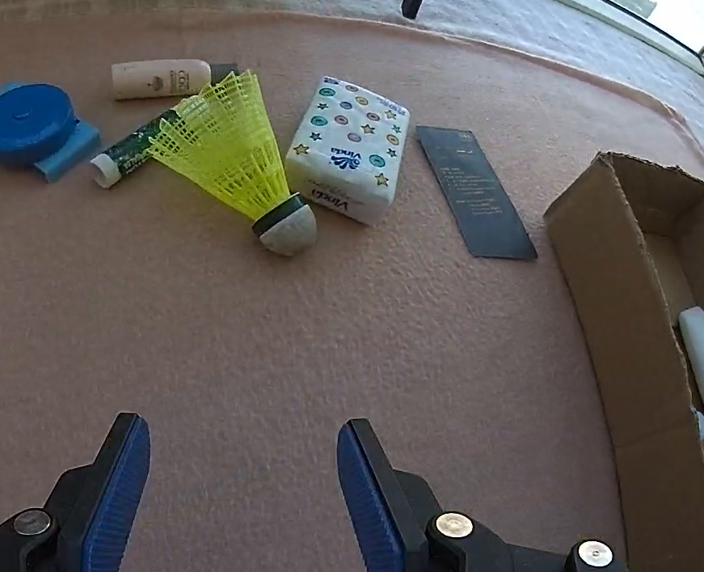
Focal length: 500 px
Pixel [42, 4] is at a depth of 26.2 cm.
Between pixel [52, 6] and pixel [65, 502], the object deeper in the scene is pixel [52, 6].
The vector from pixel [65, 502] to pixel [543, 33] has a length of 58.9 cm.
